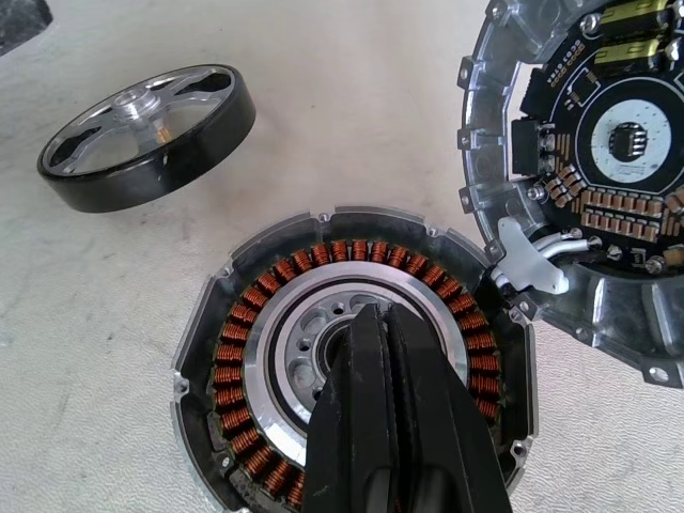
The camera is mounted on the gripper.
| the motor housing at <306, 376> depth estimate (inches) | 4.2 |
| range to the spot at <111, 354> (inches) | 5.4 |
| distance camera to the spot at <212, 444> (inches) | 4.0 |
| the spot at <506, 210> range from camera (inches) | 4.2 |
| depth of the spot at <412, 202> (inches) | 6.7 |
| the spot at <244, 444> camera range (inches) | 3.9 |
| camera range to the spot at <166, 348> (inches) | 5.4 |
